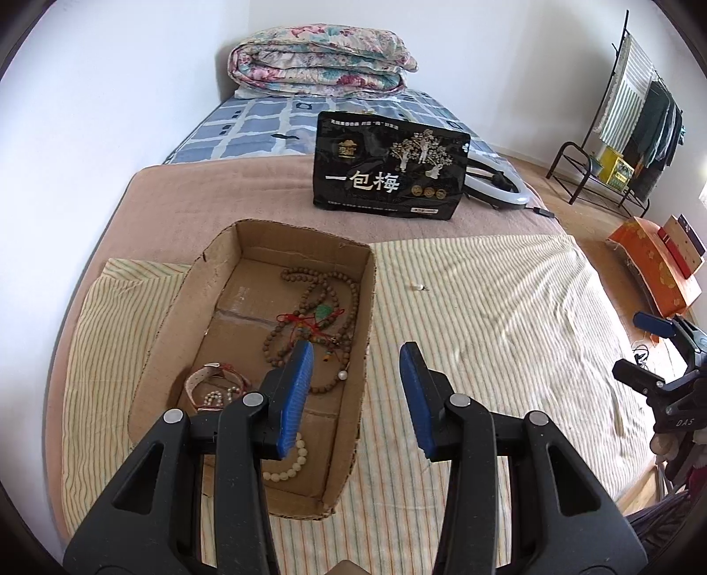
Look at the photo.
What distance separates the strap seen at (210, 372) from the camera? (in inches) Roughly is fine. 9 inches
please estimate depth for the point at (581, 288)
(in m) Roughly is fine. 0.39 metres
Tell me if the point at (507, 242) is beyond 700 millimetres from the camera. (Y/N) N
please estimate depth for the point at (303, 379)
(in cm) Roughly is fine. 11 centimetres
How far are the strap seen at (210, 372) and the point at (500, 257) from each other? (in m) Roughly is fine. 0.43 metres
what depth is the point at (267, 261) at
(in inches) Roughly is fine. 13 inches
